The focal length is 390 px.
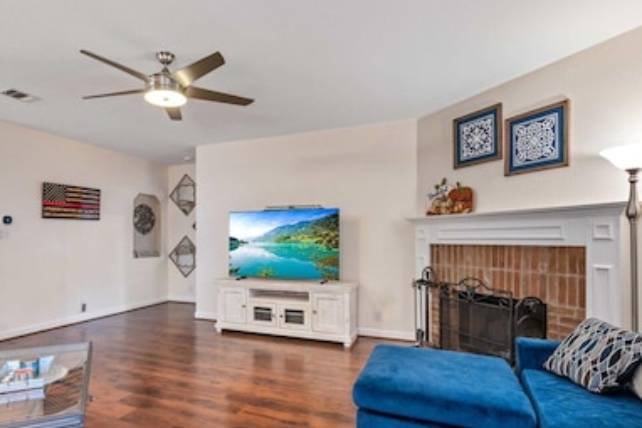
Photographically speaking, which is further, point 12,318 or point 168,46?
point 12,318

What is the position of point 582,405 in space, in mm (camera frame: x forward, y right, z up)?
(1885, 1130, -866)

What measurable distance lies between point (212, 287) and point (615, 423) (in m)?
4.52

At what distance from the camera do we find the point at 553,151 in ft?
11.0

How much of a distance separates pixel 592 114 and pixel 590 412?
7.04 feet

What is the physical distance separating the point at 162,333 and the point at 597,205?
4338mm

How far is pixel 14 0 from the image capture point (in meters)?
1.99

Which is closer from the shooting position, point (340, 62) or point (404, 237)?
point (340, 62)

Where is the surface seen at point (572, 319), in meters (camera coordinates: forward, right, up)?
(3.18, 1.81, -0.81)

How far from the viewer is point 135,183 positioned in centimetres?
592

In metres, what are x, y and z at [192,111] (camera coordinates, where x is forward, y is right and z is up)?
(3.99, -1.40, 1.07)

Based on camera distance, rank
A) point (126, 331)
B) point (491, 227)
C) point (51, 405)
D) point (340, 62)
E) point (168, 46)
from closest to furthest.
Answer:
point (51, 405) → point (168, 46) → point (340, 62) → point (491, 227) → point (126, 331)

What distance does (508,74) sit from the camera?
11.7 feet

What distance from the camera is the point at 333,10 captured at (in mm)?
2412

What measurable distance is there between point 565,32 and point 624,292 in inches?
68.5

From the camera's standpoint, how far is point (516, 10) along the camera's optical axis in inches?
102

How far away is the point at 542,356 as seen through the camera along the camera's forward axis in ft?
8.04

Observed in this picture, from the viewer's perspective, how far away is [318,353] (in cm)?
394

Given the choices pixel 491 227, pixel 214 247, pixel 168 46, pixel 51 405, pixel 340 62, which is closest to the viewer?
pixel 51 405

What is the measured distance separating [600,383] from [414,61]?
2.38m

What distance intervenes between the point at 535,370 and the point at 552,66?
232 centimetres

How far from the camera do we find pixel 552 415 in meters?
1.79

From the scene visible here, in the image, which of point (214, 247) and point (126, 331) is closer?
point (126, 331)
